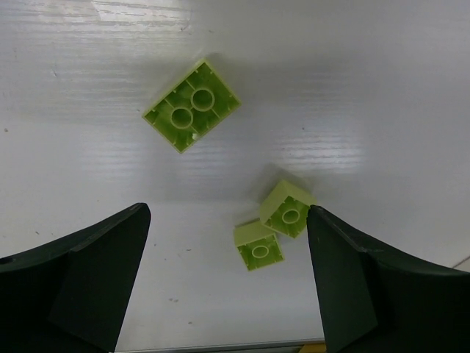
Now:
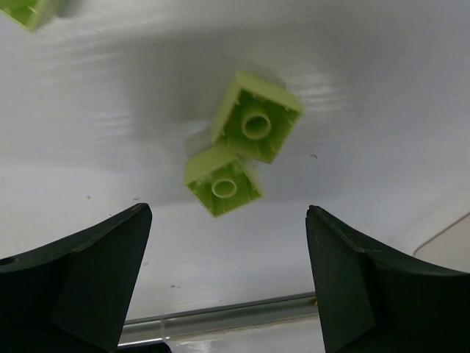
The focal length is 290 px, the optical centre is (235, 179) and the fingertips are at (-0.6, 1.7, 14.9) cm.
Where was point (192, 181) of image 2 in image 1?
[241, 245]
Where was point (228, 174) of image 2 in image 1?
[265, 243]
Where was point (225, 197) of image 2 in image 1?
[259, 257]
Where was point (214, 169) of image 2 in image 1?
[258, 239]
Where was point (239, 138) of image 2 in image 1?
[278, 222]
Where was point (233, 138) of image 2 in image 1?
[275, 221]
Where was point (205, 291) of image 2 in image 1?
[217, 330]
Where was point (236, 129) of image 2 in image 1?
[278, 216]
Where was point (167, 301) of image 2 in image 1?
[181, 337]
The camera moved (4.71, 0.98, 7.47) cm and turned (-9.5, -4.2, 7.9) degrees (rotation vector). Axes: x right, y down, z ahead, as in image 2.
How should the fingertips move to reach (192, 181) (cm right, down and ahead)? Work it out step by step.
Match in image 1: (241, 245)
Lens distortion: small
With the camera's turn undone = (241, 245) rotated by (9.5, 4.2, -7.9) degrees = (268, 193)
Parallax in x = 268 - 192 = 76 px
Pixels from centre = 268 - 235 = 33 px
Depth = (focal length × move right - pixels from centre × move ahead) / parallax = (290 × 4.71 - 33 × 7.47) / 76 = (1365.9 - 246.51) / 76 = 1119.39 / 76 = 14.7 cm
Right of the camera = (x - centre x) × depth / focal length = (192 - 235) × 14.7 / 290 = -2.2 cm
Down from the camera = (y - centre y) × depth / focal length = (181 - 179) × 14.7 / 290 = 0.1 cm
Offset = (right, down, depth) - fingertips = (-2.2, 0.1, 14.7) - (-0.6, 1.7, 14.9) = (-1.6, -1.6, -0.2) cm
Is that point where the fingertips would close? maybe
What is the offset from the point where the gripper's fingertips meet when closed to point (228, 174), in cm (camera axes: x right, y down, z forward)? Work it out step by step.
Match in image 1: (265, 243)
Lens distortion: small
With the camera's turn undone = (265, 243) rotated by (9.5, 4.2, -7.9) degrees = (291, 188)
Parallax in x = 291 - 228 = 63 px
Pixels from centre = 291 - 235 = 56 px
Depth = (focal length × move right - pixels from centre × move ahead) / parallax = (290 × 4.71 - 56 × 7.47) / 63 = (1365.9 - 418.32) / 63 = 947.58 / 63 = 15.0 cm
Right of the camera = (x - centre x) × depth / focal length = (228 - 235) × 15.0 / 290 = -0.4 cm
Down from the camera = (y - centre y) × depth / focal length = (174 - 179) × 15.0 / 290 = -0.3 cm
Offset = (right, down, depth) - fingertips = (-0.4, -0.3, 15.0) - (-0.6, 1.7, 14.9) = (0.2, -2.0, 0.1) cm
Is that point where the fingertips would close? no
